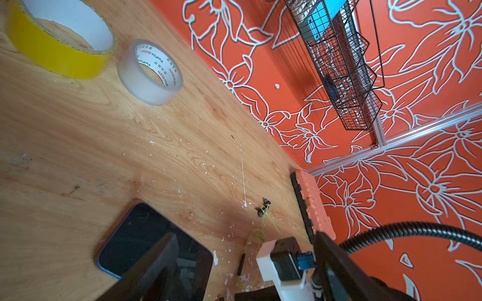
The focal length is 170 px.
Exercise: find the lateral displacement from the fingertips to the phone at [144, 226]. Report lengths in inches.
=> 4.9 in left, roughly.
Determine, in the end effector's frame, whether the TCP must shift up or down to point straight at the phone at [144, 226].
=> It's down in the gripper's frame.
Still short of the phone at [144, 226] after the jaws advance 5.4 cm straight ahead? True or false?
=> True
